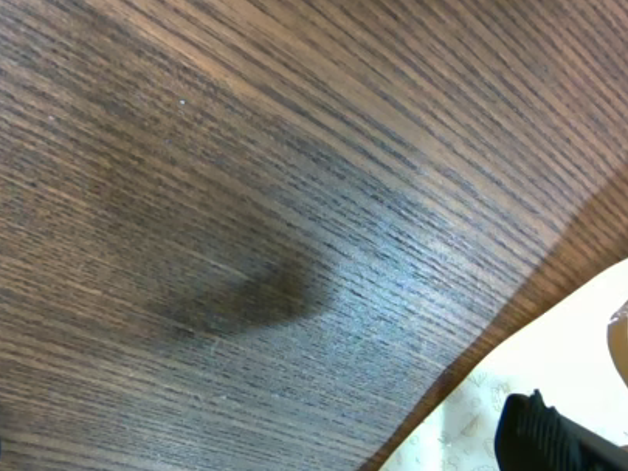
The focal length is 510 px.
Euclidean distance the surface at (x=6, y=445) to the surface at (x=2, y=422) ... 0.6 cm
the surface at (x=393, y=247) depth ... 12.1 cm
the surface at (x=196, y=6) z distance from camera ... 8.6 cm
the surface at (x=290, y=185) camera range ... 10.5 cm
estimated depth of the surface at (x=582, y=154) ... 14.0 cm
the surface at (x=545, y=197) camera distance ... 13.9 cm
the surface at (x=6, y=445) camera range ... 9.3 cm
